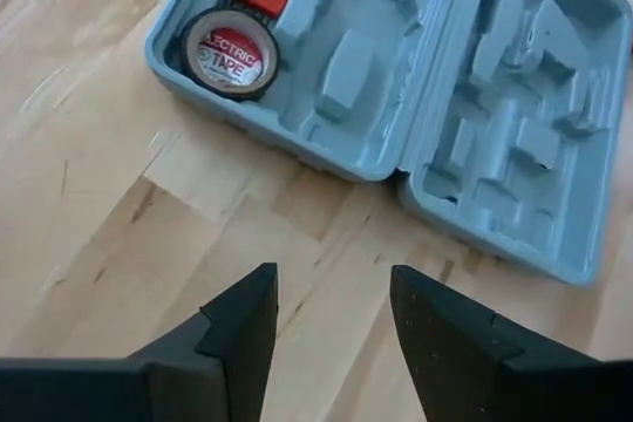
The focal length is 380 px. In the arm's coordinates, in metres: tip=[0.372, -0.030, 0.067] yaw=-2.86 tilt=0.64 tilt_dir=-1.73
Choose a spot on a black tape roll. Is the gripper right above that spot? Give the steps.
Black tape roll: pixel (242, 92)
Spot straight below the gripper: (274, 287)
Offset right in the image ≈ -0.022 m
Offset up in the image ≈ 0.083 m
Image right, in the arm's axes = (cos(yaw), sin(yaw)) = (cos(-2.86), sin(-2.86)) = (-0.961, -0.278)
Image up, in the arm's axes = (-sin(yaw), cos(yaw)) = (0.278, -0.961)
Move = offset right · image right + offset up · image up = -0.022 · (-0.961, -0.278) + 0.083 · (0.278, -0.961) = (0.044, -0.074) m
New position = tip + move = (0.372, -0.030) + (0.044, -0.074) = (0.416, -0.104) m
Length of the move = √(0.044² + (-0.074)²) = 0.086 m
Lined up (within 0.02 m)? 0.086 ≥ 0.02, so no
